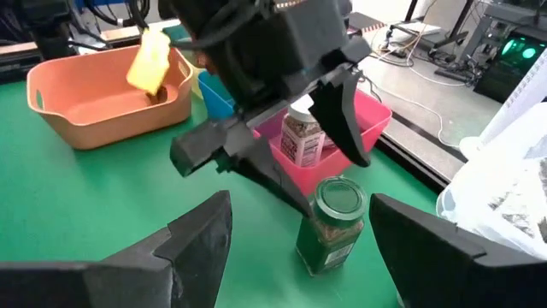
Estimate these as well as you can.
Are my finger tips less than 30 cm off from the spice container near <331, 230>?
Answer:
yes
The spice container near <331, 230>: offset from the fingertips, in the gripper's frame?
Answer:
3.4 cm right, 8.6 cm down, 10.1 cm forward
